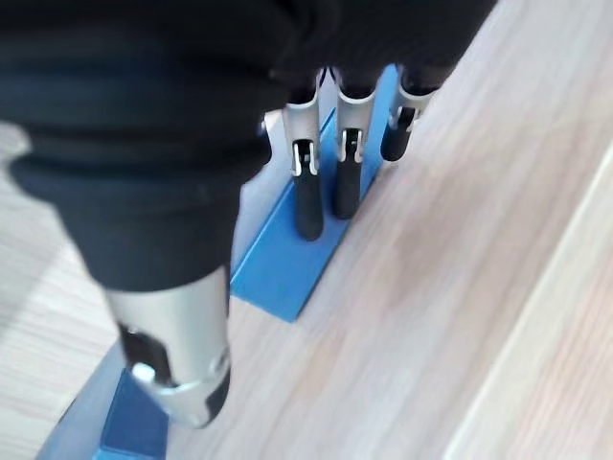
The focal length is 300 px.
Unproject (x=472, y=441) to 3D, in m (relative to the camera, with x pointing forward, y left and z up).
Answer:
(0.111, -0.067, -0.072)

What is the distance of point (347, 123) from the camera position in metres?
0.137

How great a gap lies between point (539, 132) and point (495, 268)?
74 millimetres

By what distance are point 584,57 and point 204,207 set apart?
20.5 centimetres

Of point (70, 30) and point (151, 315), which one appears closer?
point (70, 30)

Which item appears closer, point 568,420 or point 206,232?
point 206,232

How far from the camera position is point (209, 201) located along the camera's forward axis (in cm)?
6.1

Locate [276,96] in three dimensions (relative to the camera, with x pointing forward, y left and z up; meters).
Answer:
(0.062, 0.003, 0.030)

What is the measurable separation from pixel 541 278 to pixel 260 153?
0.401ft

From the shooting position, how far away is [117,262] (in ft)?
0.214

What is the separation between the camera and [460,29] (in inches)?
2.68

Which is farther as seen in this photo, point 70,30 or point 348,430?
point 348,430

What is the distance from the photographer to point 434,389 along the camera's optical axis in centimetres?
12.5

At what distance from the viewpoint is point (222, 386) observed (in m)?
0.105

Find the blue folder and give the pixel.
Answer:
[286, 263]

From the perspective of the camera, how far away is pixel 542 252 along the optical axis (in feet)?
0.404

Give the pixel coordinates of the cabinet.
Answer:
(459, 240)

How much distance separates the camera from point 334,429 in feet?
0.471

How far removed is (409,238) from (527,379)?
0.255 ft
